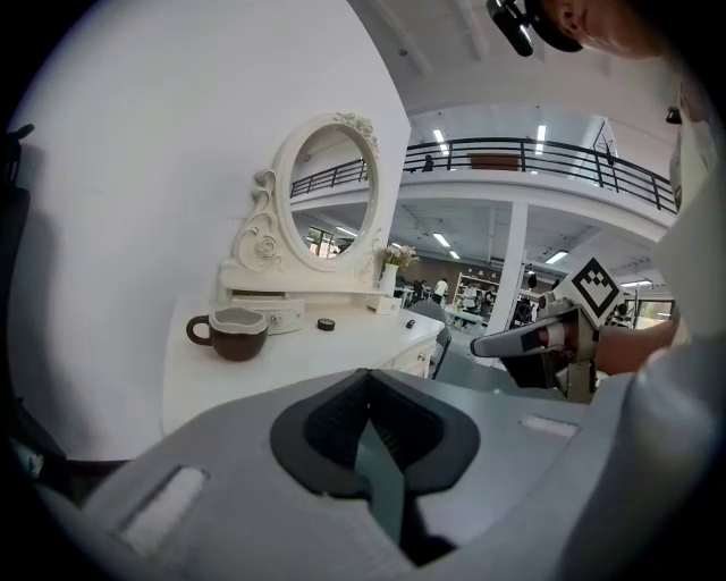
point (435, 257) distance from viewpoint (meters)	5.21
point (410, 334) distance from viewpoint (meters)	0.58
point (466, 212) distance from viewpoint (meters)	2.99
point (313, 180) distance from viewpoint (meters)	0.59
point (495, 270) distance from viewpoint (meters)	4.24
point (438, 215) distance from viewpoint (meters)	3.60
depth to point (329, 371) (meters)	0.29
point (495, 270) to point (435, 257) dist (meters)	1.85
